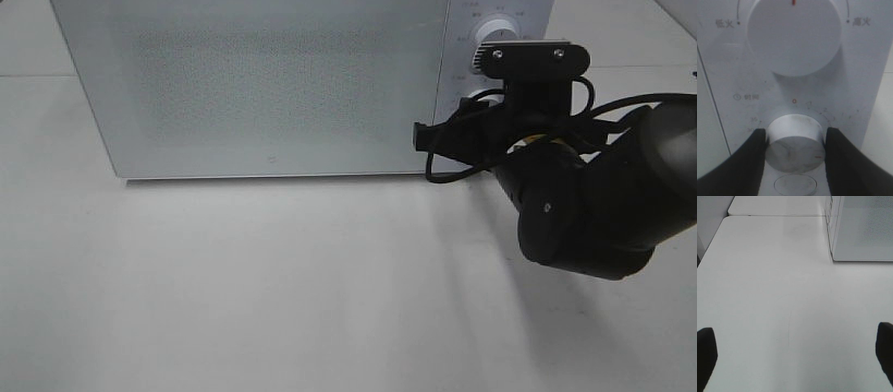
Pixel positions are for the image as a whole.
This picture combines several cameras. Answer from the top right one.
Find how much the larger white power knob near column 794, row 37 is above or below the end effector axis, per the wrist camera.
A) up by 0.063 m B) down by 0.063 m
A
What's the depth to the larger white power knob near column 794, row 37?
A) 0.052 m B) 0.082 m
B
